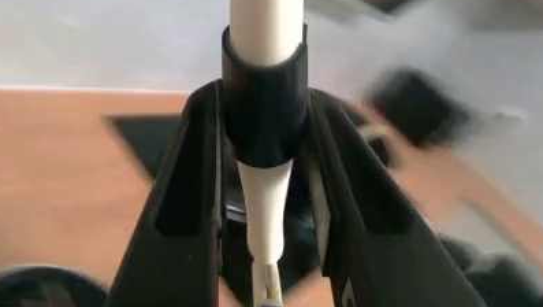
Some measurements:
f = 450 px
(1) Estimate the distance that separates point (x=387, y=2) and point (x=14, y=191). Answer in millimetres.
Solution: Approximately 812 mm.
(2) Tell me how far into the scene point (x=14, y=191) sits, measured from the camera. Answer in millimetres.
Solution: 547 mm, roughly.
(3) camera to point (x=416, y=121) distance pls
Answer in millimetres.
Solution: Its depth is about 1716 mm.
